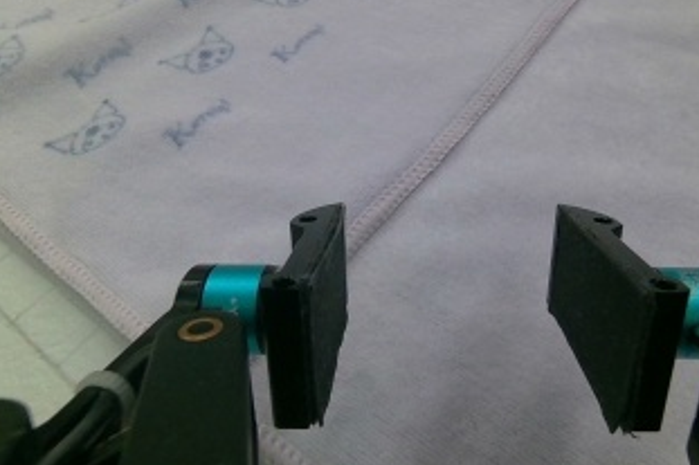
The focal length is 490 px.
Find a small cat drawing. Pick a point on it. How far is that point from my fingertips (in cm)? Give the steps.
Where the fingertips would meet: at (444, 252), depth ≈ 11.4 cm
Small cat drawing: at (100, 131), depth ≈ 18.8 cm
Forward = object depth − fingertip depth = 18.8 − 11.4 = 7.4 cm
Right of the fingertips ≈ -12.7 cm
Down from the fingertips ≈ -4.2 cm
Straight-line distance = √(forward² + right² + down²) = √(7.4² + (-12.7)² + (-4.2)²) = 15.3 cm
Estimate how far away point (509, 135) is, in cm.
17.7
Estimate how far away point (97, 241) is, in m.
0.159
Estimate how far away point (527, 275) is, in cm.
14.5
